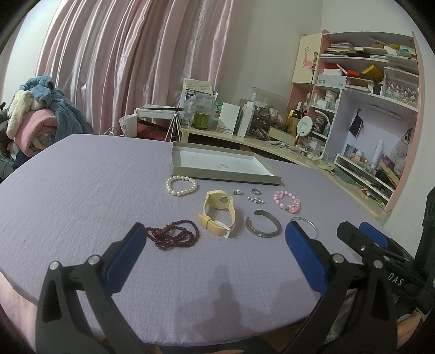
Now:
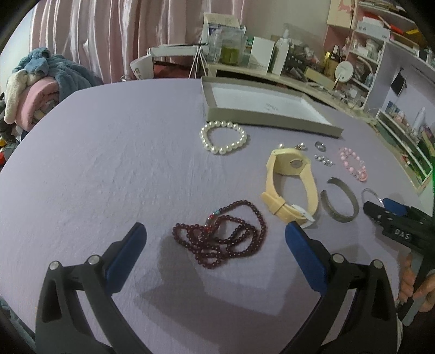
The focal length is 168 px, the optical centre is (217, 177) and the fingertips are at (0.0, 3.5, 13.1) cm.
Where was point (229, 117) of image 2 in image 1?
[187, 173]
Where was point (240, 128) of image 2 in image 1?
[193, 180]
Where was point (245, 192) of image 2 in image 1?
[190, 216]
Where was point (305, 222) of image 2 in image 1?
[225, 231]
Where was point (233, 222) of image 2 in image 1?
[179, 230]
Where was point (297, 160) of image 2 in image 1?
[223, 197]
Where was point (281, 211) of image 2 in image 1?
[209, 225]
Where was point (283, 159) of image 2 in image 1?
[215, 197]
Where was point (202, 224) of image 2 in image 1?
[161, 228]
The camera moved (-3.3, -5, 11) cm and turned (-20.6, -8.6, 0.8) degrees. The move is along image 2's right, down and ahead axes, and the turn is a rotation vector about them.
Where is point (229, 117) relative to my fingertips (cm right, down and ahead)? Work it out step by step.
Same point in image 1: (187, 173)
Lens distortion: too large to triangulate
Depth by eye ≈ 24.3 cm
Right of the camera ≈ 1.9 cm
Down from the camera ≈ -9.1 cm
From the fingertips = (right, down, depth) − fingertips = (1.9, -9.1, 24.3) − (0.0, 3.5, 13.1) = (1.9, -12.6, 11.2) cm
If I closed now, would that point be between the fingertips? no
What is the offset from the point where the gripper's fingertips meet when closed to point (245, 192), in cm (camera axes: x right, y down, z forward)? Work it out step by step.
Same point in image 1: (190, 216)
Lens distortion: small
With the camera's turn undone = (190, 216) rotated by (20.6, 8.6, -0.8) degrees = (216, 155)
Shift in y = 155 − 192 = -37 px
Pixels from centre = 155 − 177 = -22 px
Depth = (focal length × move down − pixels from centre × move ahead) ÷ shift = (168 × (-5) − (-22) × 11) ÷ (-37) = (-840 − (-242)) ÷ (-37) = -598 ÷ (-37) = 16.2 cm
Right of the camera = (x − centre x) × depth ÷ focal length = (245 − 217) × 16.2 ÷ 168 = 2.7 cm
Down from the camera = (y − centre y) × depth ÷ focal length = (192 − 177) × 16.2 ÷ 168 = 1.4 cm
From the fingertips = (right, down, depth) − fingertips = (2.7, 1.4, 16.2) − (0.0, 3.5, 13.1) = (2.7, -2.1, 3.1) cm
If I closed now, would that point be between the fingertips? no
